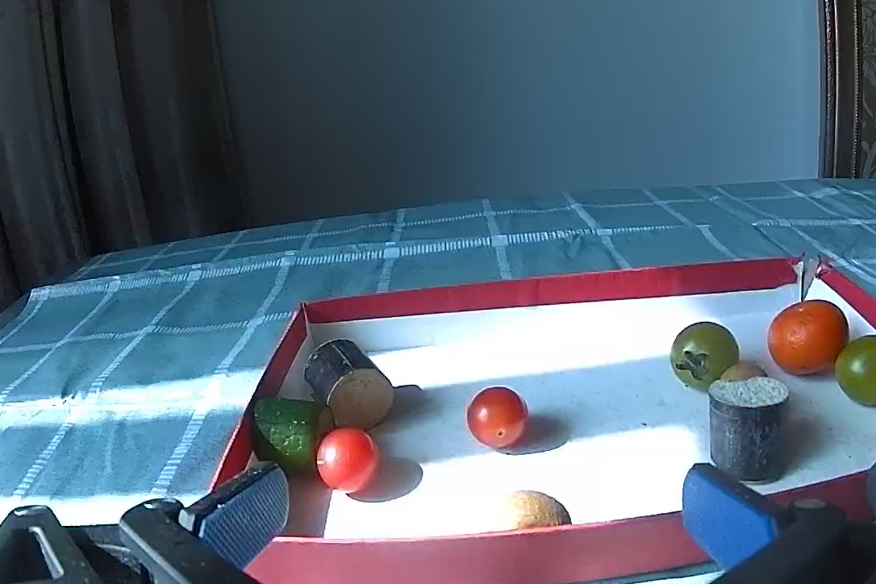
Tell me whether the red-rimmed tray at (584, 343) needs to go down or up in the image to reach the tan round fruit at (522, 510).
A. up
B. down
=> B. down
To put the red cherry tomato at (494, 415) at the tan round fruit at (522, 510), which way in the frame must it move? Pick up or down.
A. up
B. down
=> B. down
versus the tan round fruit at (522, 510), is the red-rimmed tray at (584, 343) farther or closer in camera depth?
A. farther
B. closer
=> A. farther
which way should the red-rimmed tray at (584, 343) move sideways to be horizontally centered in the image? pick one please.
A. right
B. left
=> B. left
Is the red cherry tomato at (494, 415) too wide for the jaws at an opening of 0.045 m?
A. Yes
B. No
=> B. No
